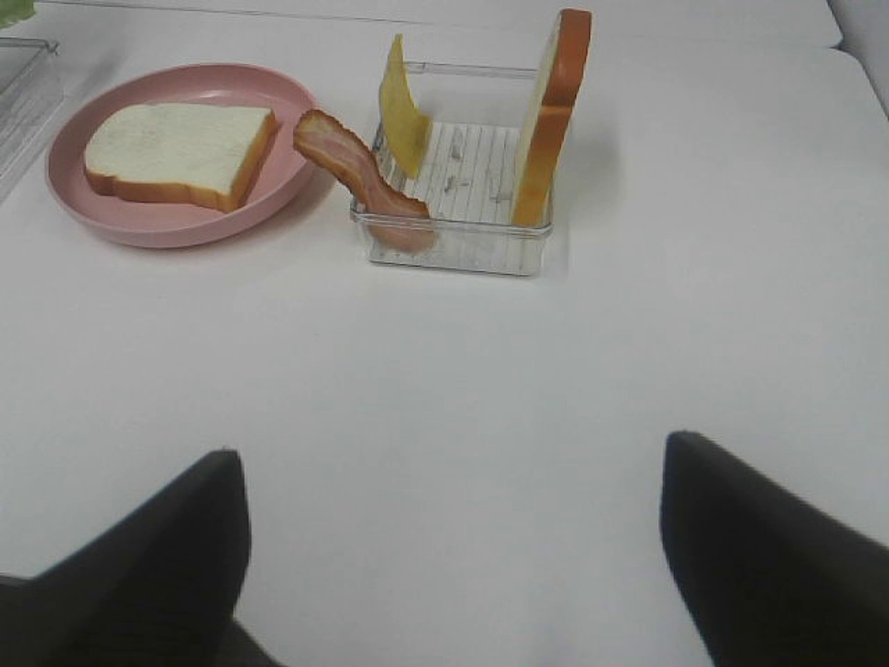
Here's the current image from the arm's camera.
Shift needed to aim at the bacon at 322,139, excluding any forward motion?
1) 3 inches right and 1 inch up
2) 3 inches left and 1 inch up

2) 3 inches left and 1 inch up

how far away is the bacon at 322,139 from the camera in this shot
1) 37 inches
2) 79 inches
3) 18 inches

3) 18 inches

